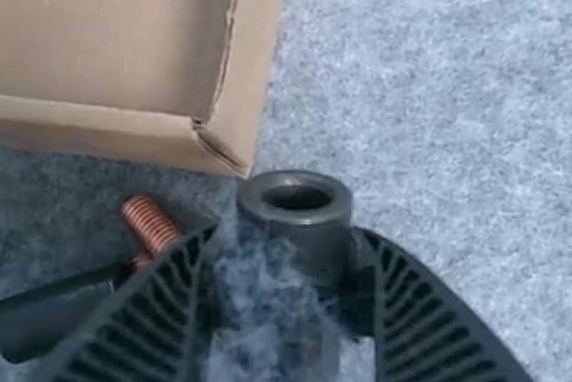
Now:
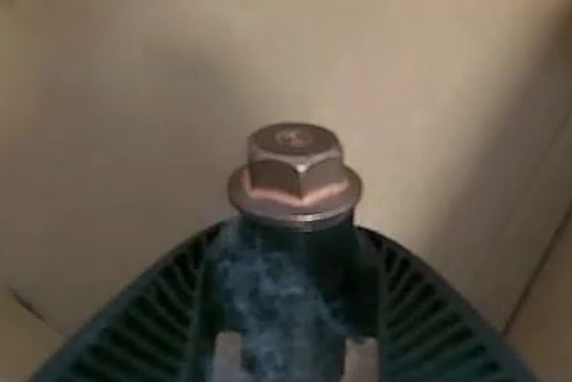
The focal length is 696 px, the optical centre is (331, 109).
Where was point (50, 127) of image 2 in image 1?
out of view
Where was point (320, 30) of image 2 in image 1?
out of view
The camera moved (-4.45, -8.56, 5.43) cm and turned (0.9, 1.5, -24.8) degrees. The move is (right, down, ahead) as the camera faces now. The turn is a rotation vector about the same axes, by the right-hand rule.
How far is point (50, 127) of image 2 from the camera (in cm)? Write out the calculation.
Match in image 1: out of view, so can't triangulate
Depth by eye ~ 16.9 cm
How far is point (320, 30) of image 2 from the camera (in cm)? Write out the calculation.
Match in image 1: out of view, so can't triangulate
Depth by eye ~ 18.0 cm
